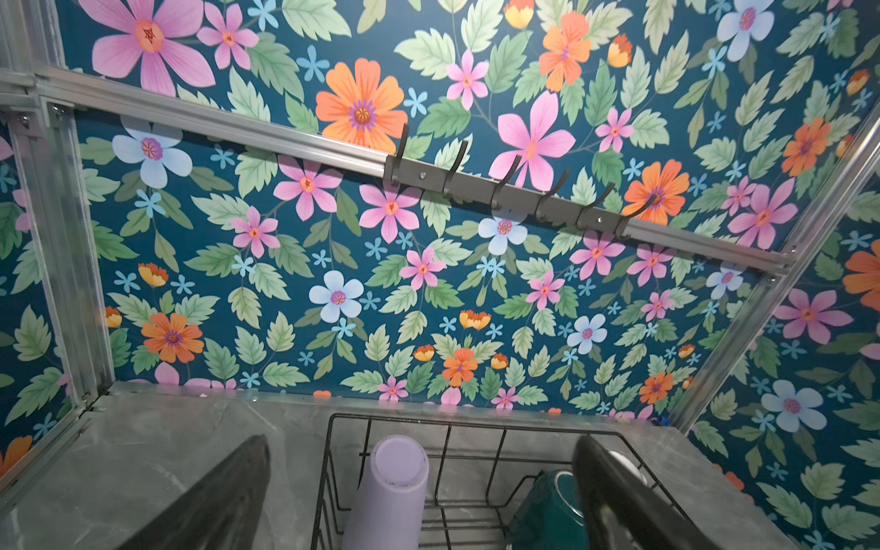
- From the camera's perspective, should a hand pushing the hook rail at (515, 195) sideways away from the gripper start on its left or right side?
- left
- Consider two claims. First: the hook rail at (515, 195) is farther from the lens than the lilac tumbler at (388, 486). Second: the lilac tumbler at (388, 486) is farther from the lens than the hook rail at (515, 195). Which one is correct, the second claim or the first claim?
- the first claim
